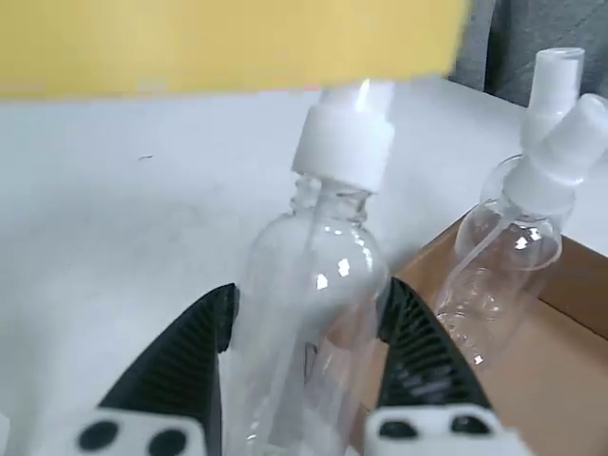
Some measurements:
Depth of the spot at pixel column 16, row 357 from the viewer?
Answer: about 0.232 metres
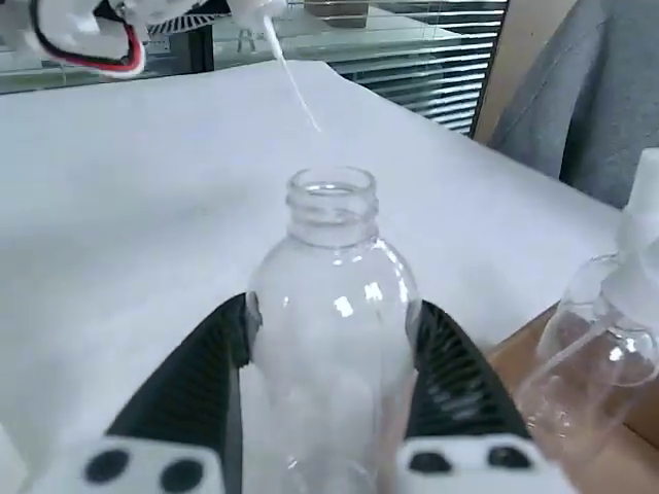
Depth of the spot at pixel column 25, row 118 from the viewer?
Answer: about 0.478 metres
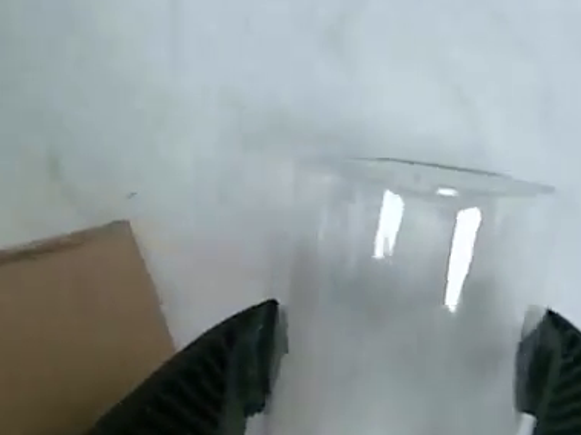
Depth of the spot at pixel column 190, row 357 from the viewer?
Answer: about 0.118 metres
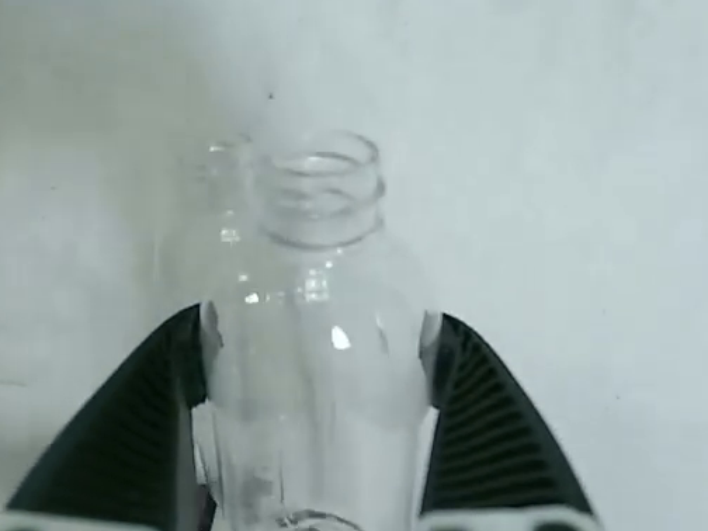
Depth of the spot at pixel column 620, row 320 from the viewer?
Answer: about 0.191 metres
